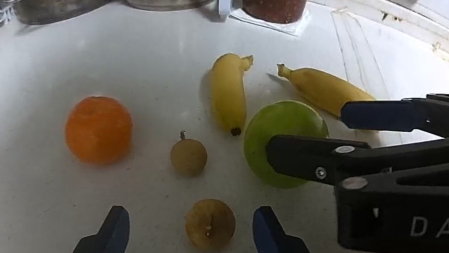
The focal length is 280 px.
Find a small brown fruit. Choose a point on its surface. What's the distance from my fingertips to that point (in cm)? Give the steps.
Where the fingertips would meet: at (190, 213), depth ≈ 13.1 cm
Small brown fruit: at (210, 220), depth ≈ 13.0 cm
Forward = object depth - fingertip depth = 13.0 - 13.1 = -0.1 cm
Right of the fingertips ≈ 1.0 cm
Down from the fingertips ≈ 0.4 cm
Total distance = √(forward² + right² + down²) = √((-0.1)² + 1.0² + 0.4²) = 1.1 cm
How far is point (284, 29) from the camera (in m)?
0.31
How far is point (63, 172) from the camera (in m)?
0.18
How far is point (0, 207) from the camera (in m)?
0.15
